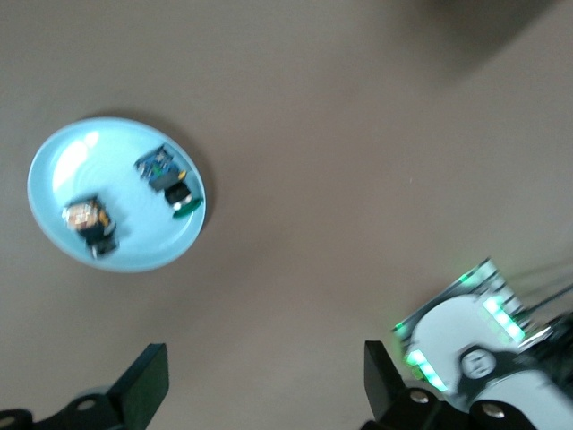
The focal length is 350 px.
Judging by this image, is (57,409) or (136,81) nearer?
(136,81)

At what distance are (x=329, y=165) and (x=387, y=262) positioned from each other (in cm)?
18.6

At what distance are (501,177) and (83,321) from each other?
2.017 ft

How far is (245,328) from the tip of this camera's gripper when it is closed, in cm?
38.5

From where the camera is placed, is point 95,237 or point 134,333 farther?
point 134,333

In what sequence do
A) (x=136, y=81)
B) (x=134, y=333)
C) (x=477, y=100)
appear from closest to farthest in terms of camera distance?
(x=136, y=81), (x=477, y=100), (x=134, y=333)

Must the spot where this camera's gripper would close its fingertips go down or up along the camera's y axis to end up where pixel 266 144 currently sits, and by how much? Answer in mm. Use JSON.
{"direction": "up", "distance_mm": 149}

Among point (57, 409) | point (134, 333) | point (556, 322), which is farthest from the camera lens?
point (556, 322)

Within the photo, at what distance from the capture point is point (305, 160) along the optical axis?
1.387 ft

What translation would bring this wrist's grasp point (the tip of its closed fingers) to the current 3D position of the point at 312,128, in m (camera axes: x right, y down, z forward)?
(0.037, -0.168, 0.242)

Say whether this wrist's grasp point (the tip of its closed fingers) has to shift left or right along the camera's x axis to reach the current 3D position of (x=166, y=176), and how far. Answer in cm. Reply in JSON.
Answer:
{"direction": "left", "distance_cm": 12.1}

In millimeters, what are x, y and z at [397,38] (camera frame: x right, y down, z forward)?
(118, -197, 376)

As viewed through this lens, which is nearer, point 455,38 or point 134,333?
point 455,38

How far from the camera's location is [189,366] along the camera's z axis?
0.545 metres

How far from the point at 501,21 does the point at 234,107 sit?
31.6cm

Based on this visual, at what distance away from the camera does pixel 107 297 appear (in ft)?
1.518

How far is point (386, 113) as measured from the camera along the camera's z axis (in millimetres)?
413

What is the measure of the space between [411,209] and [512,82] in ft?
0.641

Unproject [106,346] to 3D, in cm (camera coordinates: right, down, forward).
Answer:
(-26.5, 18.4, 49.8)

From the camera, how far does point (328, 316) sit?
0.549 m

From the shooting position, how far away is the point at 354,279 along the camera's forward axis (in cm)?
52.4

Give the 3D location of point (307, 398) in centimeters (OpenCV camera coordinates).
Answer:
(3.4, 33.0, 63.5)

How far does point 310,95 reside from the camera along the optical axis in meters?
0.388

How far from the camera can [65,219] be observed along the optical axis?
0.392 m

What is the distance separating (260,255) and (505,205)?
368 mm

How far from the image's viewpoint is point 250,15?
342 millimetres

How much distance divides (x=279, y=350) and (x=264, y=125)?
0.363m
